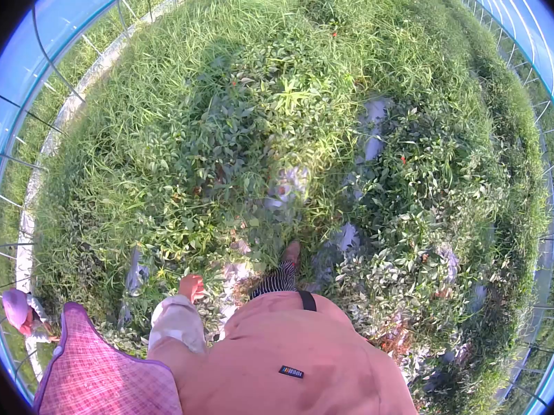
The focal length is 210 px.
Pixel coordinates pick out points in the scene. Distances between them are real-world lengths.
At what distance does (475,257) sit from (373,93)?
165.4 centimetres

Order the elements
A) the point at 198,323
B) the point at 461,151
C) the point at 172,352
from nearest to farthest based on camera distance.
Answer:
the point at 172,352 < the point at 198,323 < the point at 461,151

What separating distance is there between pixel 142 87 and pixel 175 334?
159.7 centimetres

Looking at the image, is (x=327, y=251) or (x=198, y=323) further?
(x=327, y=251)

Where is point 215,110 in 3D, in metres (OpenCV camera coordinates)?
(-0.387, -0.602, 1.186)

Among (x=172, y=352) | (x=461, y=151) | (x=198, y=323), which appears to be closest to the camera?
(x=172, y=352)

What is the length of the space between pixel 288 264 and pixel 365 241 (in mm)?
479

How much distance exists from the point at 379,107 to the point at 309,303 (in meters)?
1.584

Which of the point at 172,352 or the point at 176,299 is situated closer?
the point at 172,352

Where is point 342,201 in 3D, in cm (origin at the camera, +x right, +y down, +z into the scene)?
(39.3, -3.9, 124.2)

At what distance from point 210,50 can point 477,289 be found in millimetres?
2933

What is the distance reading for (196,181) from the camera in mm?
1105

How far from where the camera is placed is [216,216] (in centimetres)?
105.4

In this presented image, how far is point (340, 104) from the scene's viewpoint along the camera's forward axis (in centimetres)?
140.6

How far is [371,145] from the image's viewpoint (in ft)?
4.394

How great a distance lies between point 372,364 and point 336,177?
3.963 feet

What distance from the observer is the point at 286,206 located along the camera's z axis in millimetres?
1247

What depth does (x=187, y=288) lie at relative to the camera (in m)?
0.574

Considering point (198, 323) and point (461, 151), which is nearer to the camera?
point (198, 323)

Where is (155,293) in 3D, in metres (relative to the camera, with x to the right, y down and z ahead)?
(-0.598, 0.415, 0.853)

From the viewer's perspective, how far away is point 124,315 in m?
0.885

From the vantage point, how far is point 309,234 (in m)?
1.245

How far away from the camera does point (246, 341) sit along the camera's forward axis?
0.225 metres
